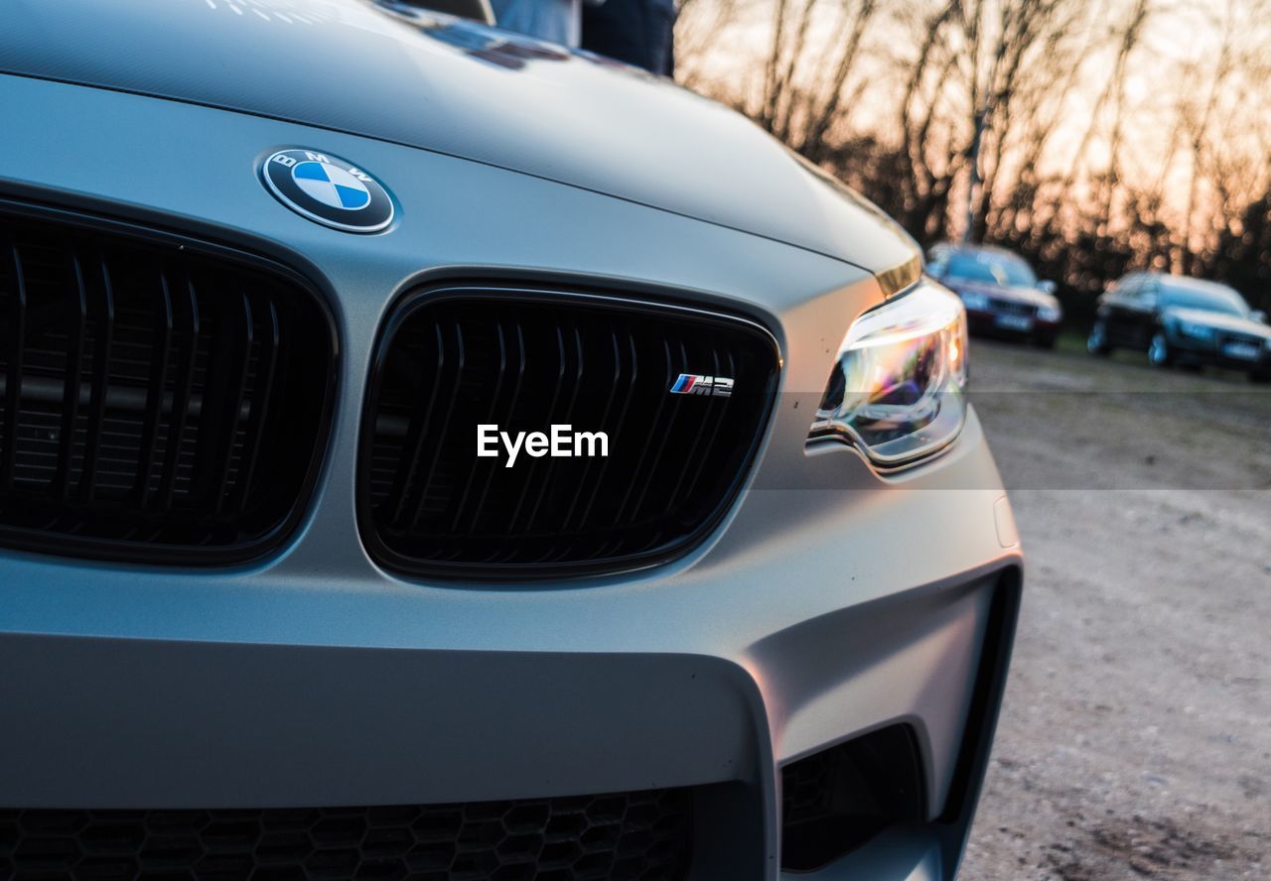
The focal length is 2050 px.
From the viewpoint of this photo, the bmw roundel emblem is one hundred twenty-one centimetres away.
Based on the photo, the length of the bmw roundel emblem is estimated at eight centimetres.
